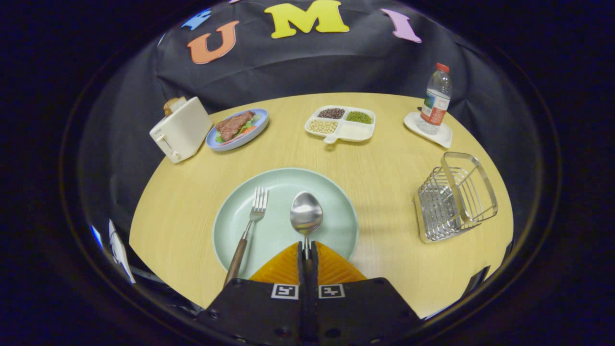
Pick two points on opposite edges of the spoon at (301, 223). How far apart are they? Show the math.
Real span ≈ 3.1 cm
Endpoints: (290, 219), (317, 229)
Span in the image = √((317 − 290)² + (229 − 219)²) = 29 px
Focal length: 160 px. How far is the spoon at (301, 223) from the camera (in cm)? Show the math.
Distance = focal length × real span / span in the image = 160 × 3.1 / 29 = 17.1 cm
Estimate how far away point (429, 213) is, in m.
0.150
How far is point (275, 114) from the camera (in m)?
0.454
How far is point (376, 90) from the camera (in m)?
0.594
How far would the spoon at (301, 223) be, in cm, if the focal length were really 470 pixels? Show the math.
Distance = focal length × real span / span in the image = 470 × 3.1 / 29 = 50.2 cm
